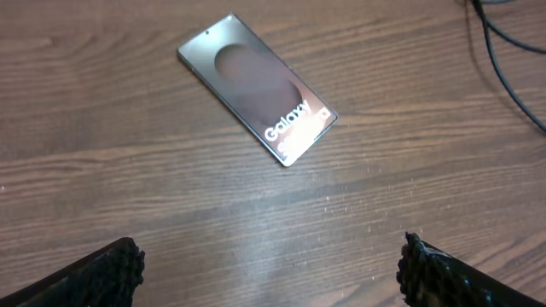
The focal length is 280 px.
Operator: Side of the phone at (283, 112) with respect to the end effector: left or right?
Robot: right
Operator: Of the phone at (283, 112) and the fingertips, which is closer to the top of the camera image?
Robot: the phone at (283, 112)
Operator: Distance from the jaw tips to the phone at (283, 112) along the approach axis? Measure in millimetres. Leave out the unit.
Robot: 195
